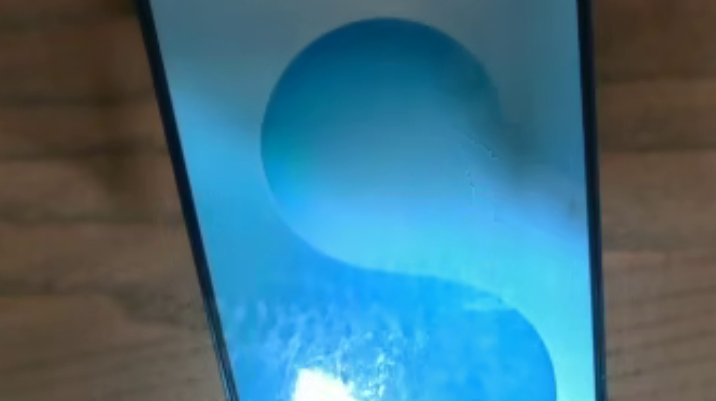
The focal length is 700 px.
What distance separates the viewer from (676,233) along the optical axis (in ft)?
0.461

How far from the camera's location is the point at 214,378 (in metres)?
0.144

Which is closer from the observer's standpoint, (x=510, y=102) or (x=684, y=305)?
(x=510, y=102)

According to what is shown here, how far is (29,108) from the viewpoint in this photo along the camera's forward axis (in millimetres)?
130

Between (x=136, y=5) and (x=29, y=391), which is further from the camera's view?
(x=29, y=391)

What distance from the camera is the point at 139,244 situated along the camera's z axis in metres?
0.137

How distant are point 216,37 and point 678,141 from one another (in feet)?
0.291

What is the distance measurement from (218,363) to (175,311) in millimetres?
14

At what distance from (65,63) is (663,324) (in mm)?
129

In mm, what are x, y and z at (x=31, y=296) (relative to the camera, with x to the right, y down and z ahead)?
(-65, 19, 139)

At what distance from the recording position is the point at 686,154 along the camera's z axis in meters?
0.136

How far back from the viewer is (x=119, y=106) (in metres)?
0.130

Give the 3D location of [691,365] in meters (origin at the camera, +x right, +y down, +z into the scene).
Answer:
(0.072, 0.036, 0.148)

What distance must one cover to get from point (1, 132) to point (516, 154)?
94 millimetres

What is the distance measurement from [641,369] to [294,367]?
2.93 inches

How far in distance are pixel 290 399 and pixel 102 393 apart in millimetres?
41

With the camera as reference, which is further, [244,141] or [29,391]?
[29,391]

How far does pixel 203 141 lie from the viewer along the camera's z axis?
0.122 m

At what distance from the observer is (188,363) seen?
0.143 m

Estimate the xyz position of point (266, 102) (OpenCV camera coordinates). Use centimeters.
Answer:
(-1.6, -1.7, 12.1)

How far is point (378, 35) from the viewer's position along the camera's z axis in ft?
0.390
